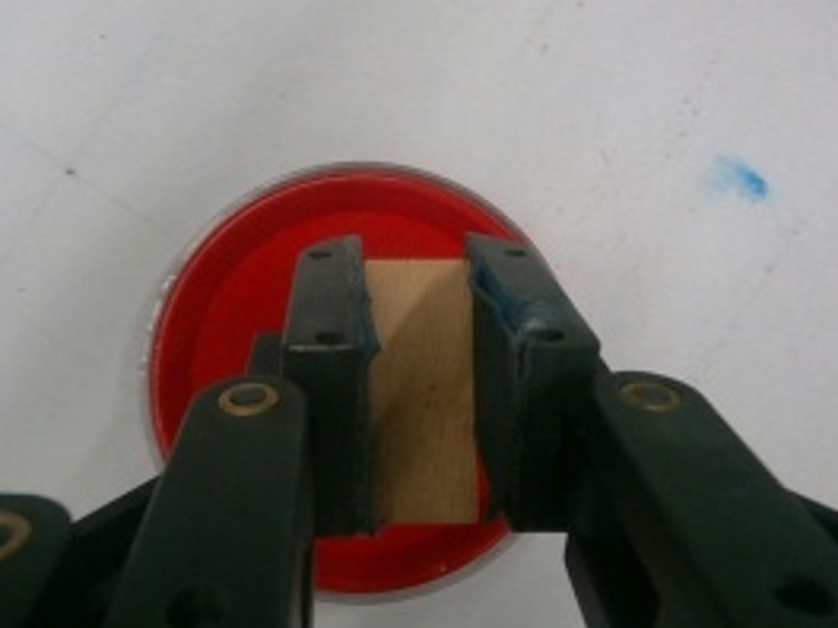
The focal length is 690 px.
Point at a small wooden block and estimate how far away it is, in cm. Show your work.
Position in the image: (417, 394)
Opposite edges: (418, 262), (429, 525)
Apparent size = √((429 - 418)² + (525 - 262)²) = 263 px
Real size ≈ 3.7 cm
Distance = focal length × real size / apparent size = 690 × 3.7 / 263 = 9.7 cm
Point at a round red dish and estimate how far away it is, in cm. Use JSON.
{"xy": [223, 325], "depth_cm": 12.6}
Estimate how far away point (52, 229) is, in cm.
14.1
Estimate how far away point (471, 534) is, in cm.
12.3
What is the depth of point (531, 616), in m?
0.135
